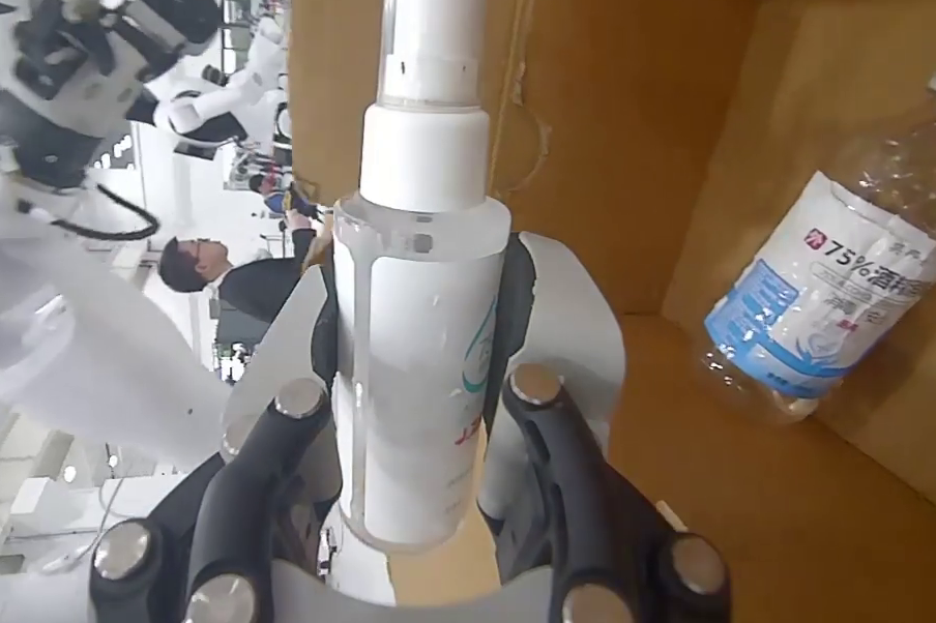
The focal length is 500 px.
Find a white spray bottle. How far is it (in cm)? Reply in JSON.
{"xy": [420, 238], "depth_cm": 9.8}
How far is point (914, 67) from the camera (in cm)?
20.0
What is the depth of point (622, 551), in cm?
6.2
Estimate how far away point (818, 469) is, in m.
0.212
